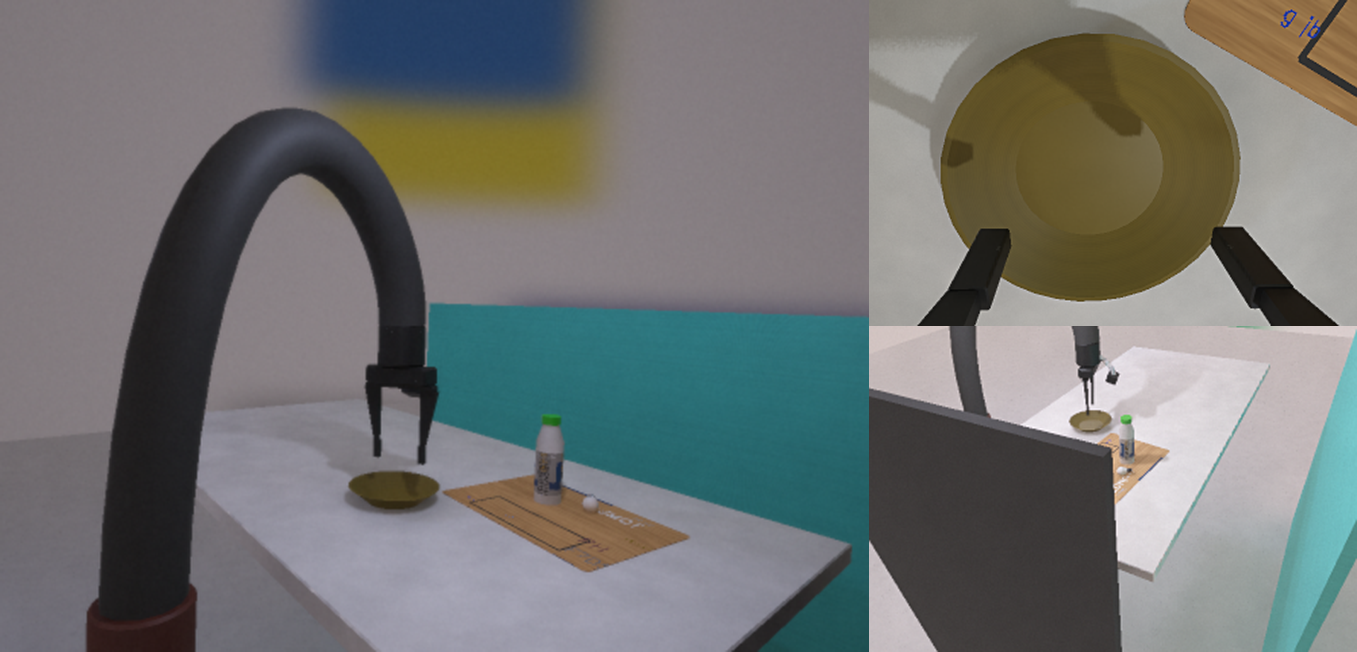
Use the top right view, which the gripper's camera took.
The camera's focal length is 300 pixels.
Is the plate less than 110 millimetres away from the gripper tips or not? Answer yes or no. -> Yes
